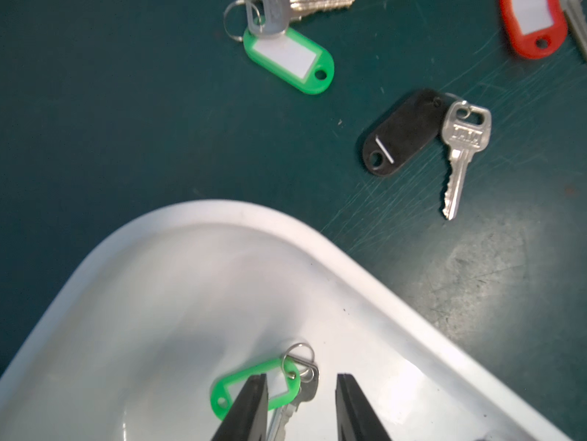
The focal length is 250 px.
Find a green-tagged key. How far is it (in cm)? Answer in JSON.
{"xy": [289, 56], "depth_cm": 11.7}
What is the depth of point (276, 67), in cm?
11.8
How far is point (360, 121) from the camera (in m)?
0.122
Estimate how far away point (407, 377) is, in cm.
12.2
